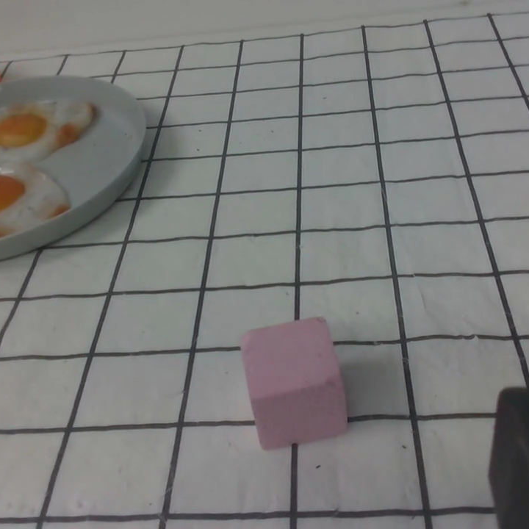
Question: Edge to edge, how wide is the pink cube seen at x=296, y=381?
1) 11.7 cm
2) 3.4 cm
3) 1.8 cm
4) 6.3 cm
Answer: 2)

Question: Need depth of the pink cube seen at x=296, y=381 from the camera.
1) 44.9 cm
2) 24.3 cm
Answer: 2)

